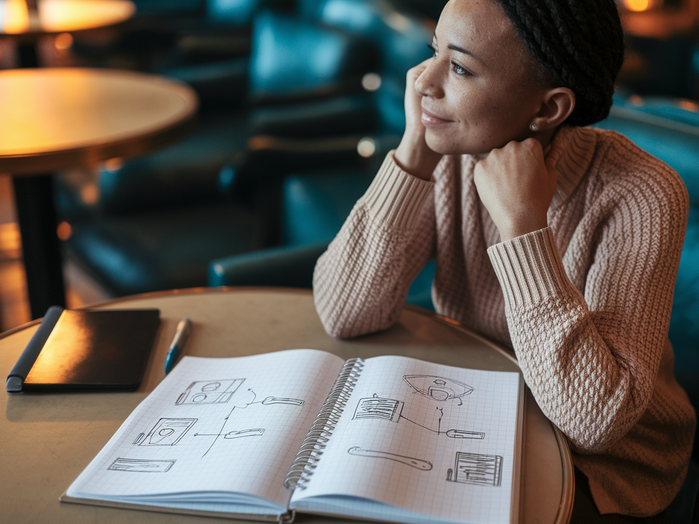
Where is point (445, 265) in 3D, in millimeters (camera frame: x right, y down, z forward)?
(152, 6, 1071)

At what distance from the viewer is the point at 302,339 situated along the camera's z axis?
96 cm

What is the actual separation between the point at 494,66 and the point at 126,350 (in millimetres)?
588

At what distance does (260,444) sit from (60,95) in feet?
5.12

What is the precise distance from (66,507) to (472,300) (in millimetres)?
639

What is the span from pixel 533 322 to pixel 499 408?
0.11 metres

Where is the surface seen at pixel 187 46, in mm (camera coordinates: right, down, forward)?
(-786, -1050, 3335)

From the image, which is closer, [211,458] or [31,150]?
[211,458]

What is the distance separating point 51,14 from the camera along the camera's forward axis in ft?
9.50

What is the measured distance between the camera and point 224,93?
10.1 ft

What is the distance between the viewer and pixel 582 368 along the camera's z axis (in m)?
0.76

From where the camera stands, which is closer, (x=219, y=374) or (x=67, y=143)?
(x=219, y=374)

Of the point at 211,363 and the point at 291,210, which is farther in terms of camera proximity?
the point at 291,210

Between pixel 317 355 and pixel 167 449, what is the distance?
0.73 ft

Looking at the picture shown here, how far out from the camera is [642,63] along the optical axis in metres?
3.12

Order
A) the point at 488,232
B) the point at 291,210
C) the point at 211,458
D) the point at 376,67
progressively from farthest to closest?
the point at 376,67 > the point at 291,210 > the point at 488,232 > the point at 211,458

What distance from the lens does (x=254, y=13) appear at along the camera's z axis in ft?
12.7

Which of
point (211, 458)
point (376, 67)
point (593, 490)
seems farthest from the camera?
point (376, 67)

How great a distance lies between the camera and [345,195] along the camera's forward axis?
205 cm

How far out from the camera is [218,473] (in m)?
0.64

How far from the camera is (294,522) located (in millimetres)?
615

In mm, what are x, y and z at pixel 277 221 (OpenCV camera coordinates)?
(-234, -131, 2224)

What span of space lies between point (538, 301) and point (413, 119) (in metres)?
0.34
